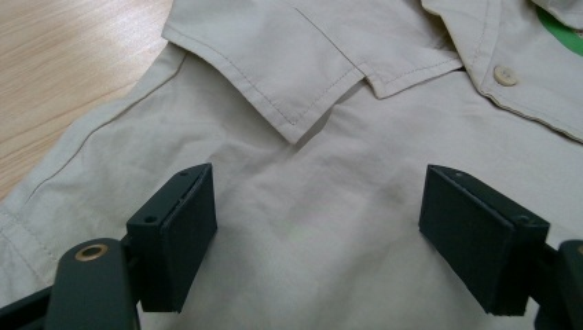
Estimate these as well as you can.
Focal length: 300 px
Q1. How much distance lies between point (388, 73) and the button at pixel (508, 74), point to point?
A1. about 5.4 centimetres

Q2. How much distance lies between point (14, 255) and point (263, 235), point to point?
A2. about 7.4 centimetres

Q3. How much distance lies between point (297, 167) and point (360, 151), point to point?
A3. about 2.4 centimetres

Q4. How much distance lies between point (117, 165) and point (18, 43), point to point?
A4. about 10.8 centimetres

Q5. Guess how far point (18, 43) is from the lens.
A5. about 15.0 centimetres

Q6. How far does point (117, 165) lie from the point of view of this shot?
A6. about 10.6 centimetres

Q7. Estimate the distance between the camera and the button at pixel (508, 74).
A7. about 12.8 centimetres

